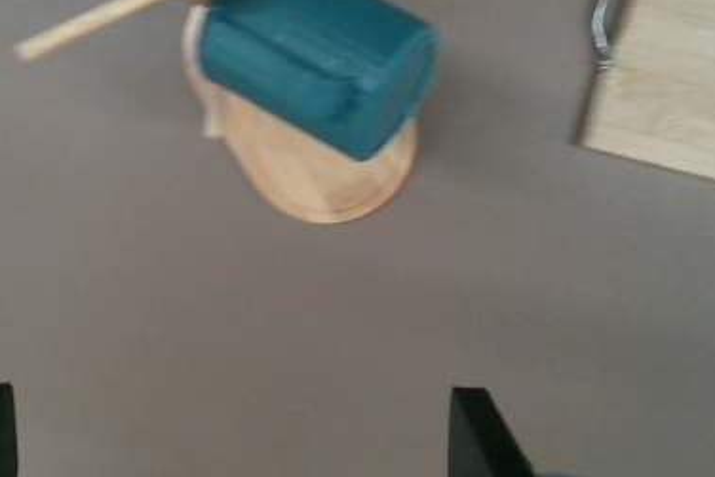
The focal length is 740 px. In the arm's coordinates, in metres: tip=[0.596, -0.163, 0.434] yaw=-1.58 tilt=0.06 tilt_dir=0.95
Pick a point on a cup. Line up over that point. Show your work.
Cup: pixel (314, 52)
Spot straight below the gripper: (293, 202)
Gap right in the picture ≈ 0.019 m
Gap up in the picture ≈ 0.097 m
Picture right, in the arm's axes = (cos(yaw), sin(yaw)) = (cos(-1.58), sin(-1.58)) = (-0.009, -1.000)
Picture up, in the arm's axes = (-sin(yaw), cos(yaw)) = (1.000, -0.009)
Move = gap right * picture right + gap up * picture up = 0.019 * (-0.009, -1.000) + 0.097 * (1.000, -0.009) = (0.097, -0.020) m
Goal = tip + move = (0.596, -0.163) + (0.097, -0.020) = (0.693, -0.183) m
Distance to move = sqrt(0.097^2 + (-0.020)^2) = 0.099 m
Lined up already (within 0.02 m)? 0.099 >= 0.02, so no
